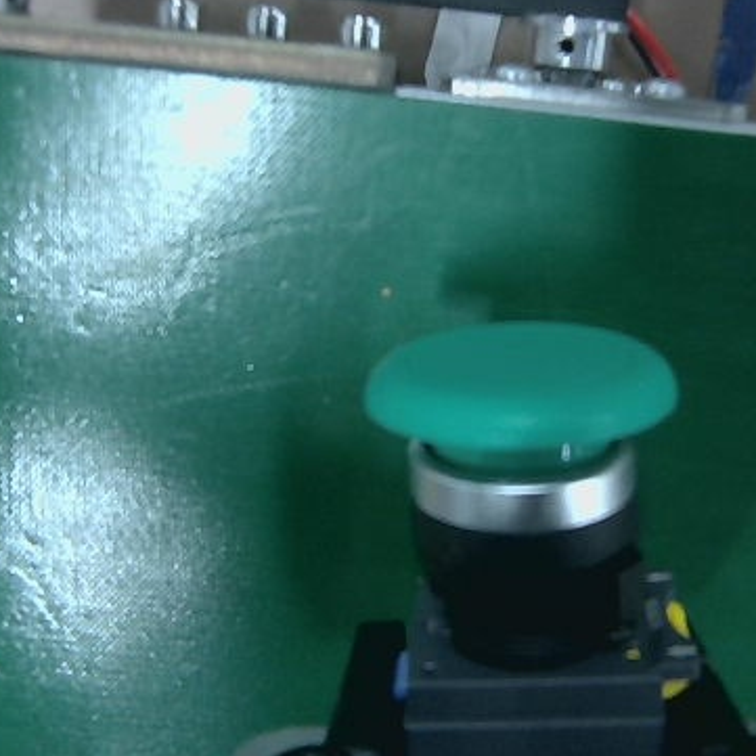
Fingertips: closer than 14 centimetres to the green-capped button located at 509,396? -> yes
